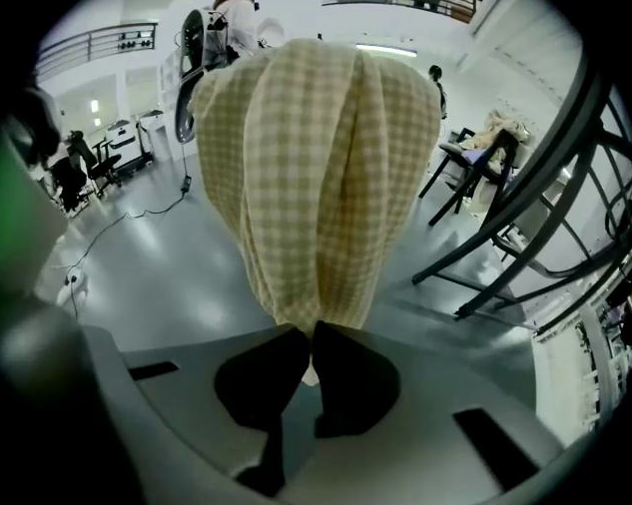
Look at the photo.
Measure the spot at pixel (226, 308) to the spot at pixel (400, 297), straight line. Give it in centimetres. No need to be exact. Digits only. 54
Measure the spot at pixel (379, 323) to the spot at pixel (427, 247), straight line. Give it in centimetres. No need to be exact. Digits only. 50
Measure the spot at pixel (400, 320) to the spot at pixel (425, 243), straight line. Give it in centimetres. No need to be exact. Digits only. 47
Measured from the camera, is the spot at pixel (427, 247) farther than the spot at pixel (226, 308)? yes
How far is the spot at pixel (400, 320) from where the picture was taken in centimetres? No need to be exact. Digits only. 39
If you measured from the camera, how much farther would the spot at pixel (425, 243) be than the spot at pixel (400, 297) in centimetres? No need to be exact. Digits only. 22
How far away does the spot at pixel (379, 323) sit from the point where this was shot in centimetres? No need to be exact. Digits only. 38
